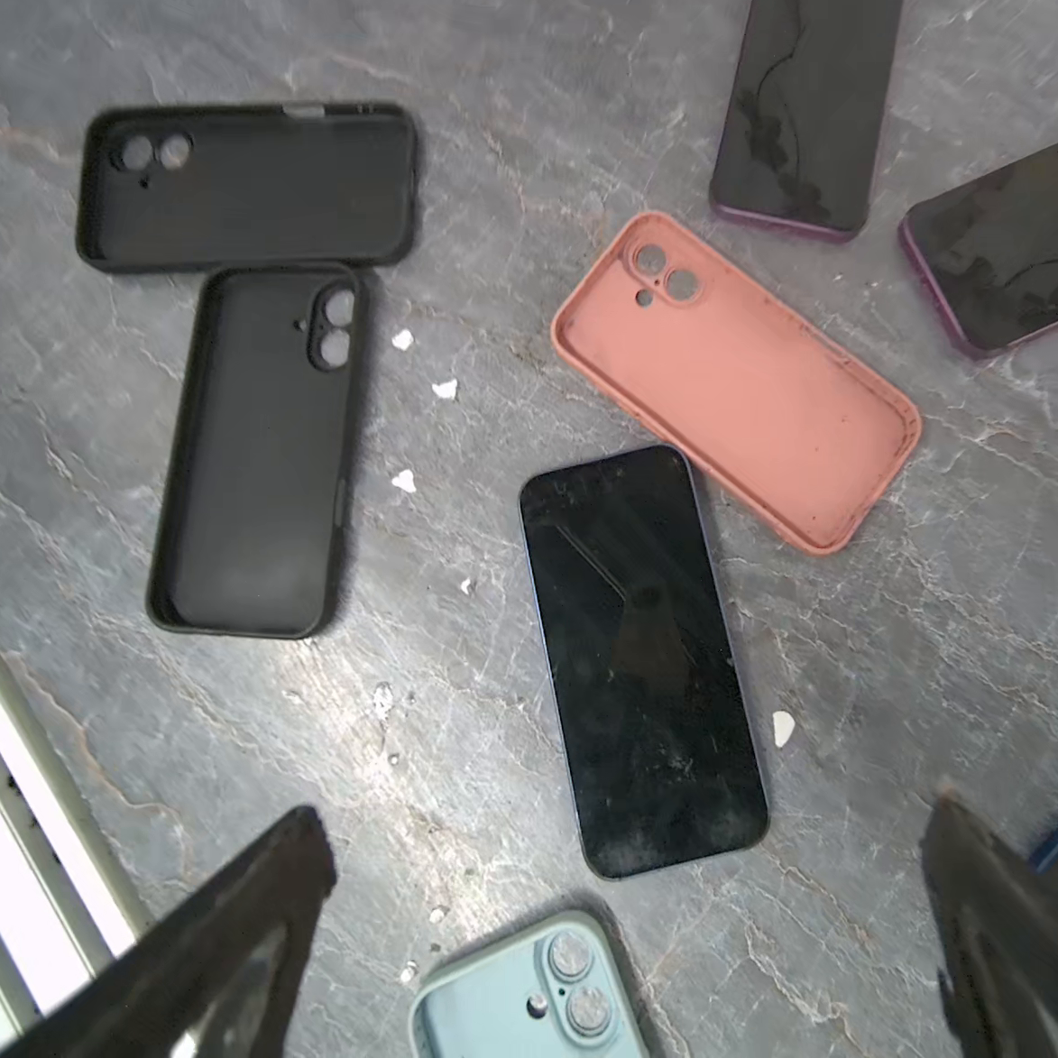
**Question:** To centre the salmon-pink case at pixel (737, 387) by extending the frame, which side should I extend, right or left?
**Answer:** Right

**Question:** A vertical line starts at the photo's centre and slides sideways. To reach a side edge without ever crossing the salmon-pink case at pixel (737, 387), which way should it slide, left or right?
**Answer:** Left

